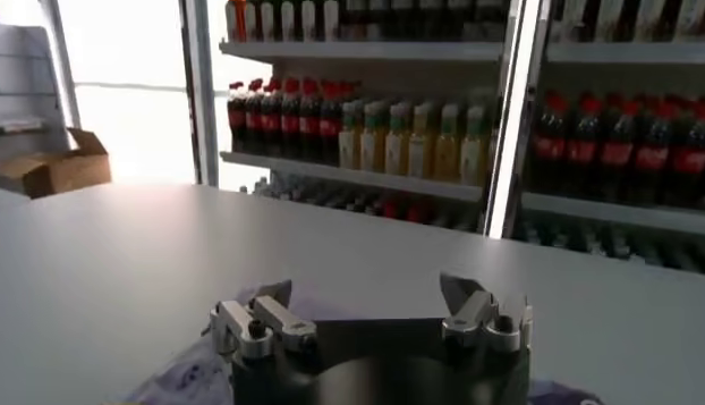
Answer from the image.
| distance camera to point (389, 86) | 93.7 centimeters |
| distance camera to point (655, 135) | 61.8 centimeters |
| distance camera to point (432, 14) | 71.3 centimeters |
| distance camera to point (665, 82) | 72.2 centimeters |
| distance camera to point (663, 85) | 72.5 centimeters |
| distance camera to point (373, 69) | 93.5 centimeters |
